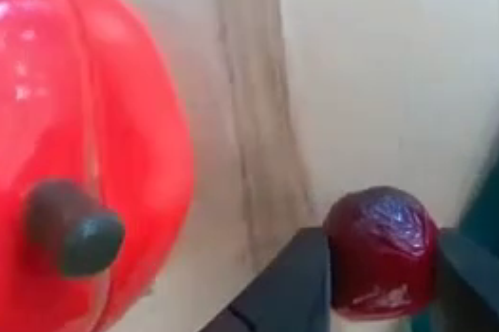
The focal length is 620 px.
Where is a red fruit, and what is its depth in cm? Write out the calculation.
Pixel: (382, 230)
Endpoints: (375, 189), (390, 317)
Size in pixels = √((390 − 375)² + (317 − 189)²) = 129 px
Physical size ≈ 2.1 cm
Distance = focal length × physical size / size in pixels = 620 × 2.1 / 129 = 10.1 cm
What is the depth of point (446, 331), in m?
0.093
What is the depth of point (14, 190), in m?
0.070
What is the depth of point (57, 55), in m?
0.073
